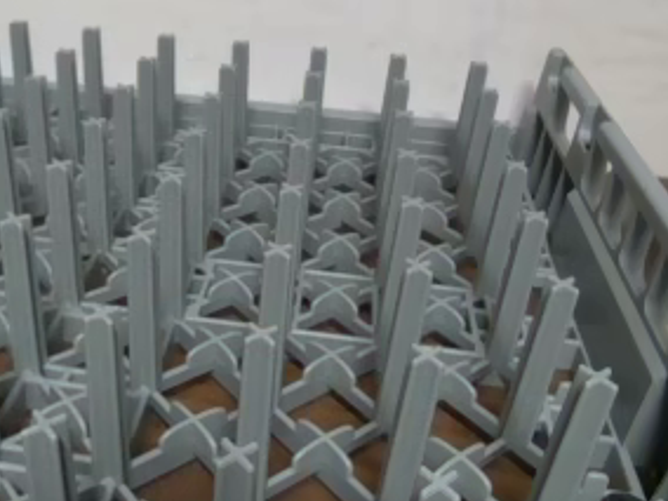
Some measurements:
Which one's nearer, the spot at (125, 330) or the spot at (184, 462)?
spot at (184, 462)
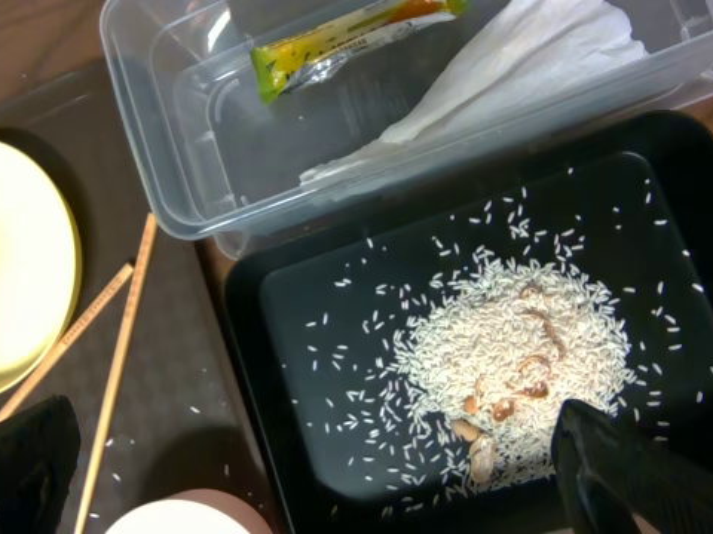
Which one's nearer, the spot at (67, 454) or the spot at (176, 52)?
spot at (67, 454)
